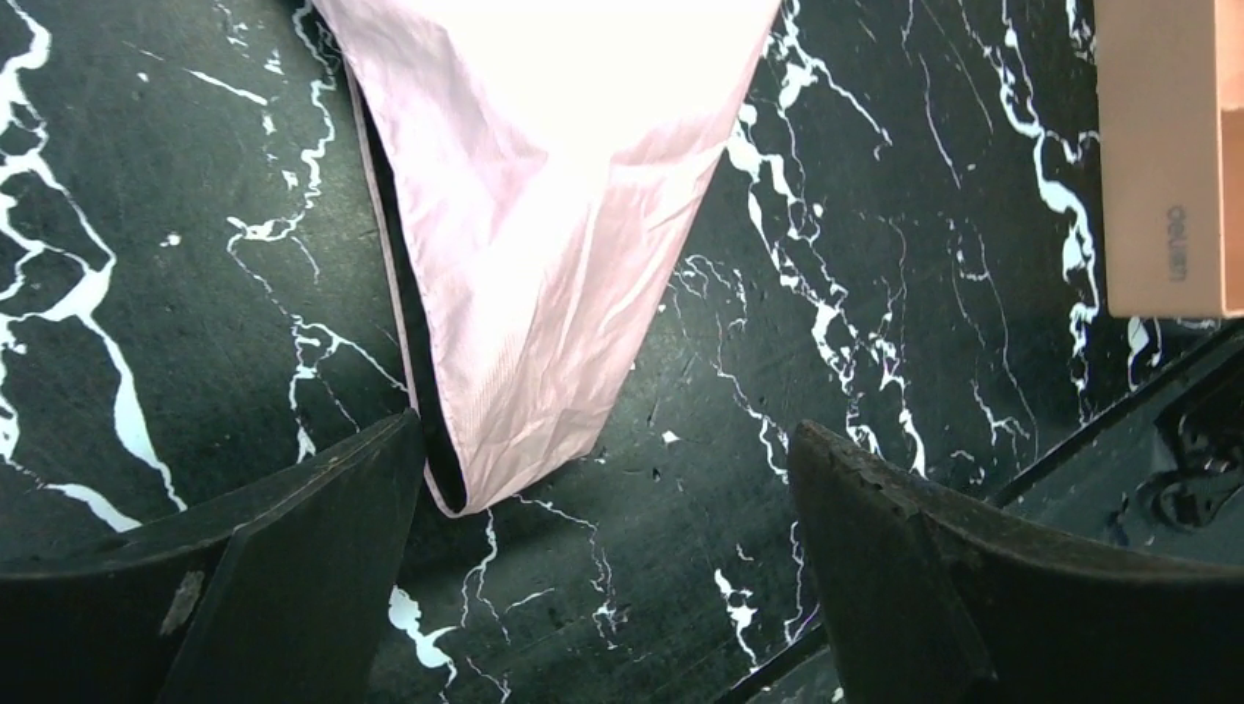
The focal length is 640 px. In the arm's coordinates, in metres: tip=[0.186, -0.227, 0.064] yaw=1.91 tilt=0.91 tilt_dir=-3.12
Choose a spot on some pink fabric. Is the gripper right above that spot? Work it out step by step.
Pink fabric: at (555, 106)
Spot straight below the gripper: (577, 424)
Gap right in the image: about -0.014 m
Gap up in the image: about 0.072 m
Image right, in the arm's axes = (cos(yaw), sin(yaw)) = (cos(1.91), sin(1.91)) = (-0.333, 0.943)
Image up, in the arm's axes = (-sin(yaw), cos(yaw)) = (-0.943, -0.333)
Move = gap right * image right + gap up * image up = -0.014 * (-0.333, 0.943) + 0.072 * (-0.943, -0.333) = (-0.063, -0.037) m
Target = tip + move = (0.186, -0.227) + (-0.063, -0.037) = (0.123, -0.264) m
Distance to move = sqrt((-0.063)^2 + (-0.037)^2) = 0.073 m
Lined up (within 0.02 m)? 0.073 >= 0.02, so no
